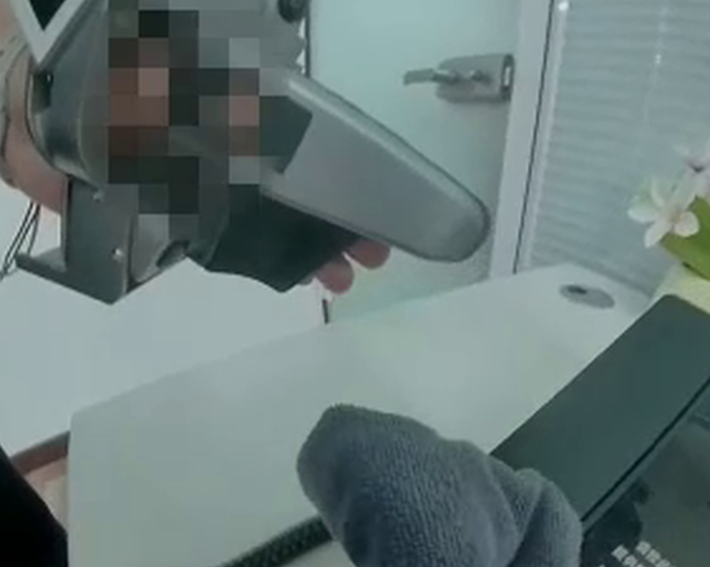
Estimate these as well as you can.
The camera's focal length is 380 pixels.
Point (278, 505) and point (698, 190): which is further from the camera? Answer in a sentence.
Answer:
Between point (698, 190) and point (278, 505), the one that lies farther from the camera is point (698, 190).
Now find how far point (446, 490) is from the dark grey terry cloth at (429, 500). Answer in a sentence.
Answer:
The real-world distance between the dark grey terry cloth at (429, 500) and point (446, 490) is approximately 0.6 centimeters.
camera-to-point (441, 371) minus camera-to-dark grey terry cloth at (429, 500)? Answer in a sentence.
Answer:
Depth-wise, point (441, 371) exceeds the dark grey terry cloth at (429, 500) by 19.5 centimeters.
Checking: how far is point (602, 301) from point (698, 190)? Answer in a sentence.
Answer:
distance from point (602, 301) to point (698, 190) is roughly 17.0 centimeters
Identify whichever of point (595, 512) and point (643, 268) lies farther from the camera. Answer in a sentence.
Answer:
Measured from the camera, the farther of point (595, 512) and point (643, 268) is point (643, 268).
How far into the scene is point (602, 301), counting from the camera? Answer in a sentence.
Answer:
The camera sees point (602, 301) at a depth of 38.4 centimeters.
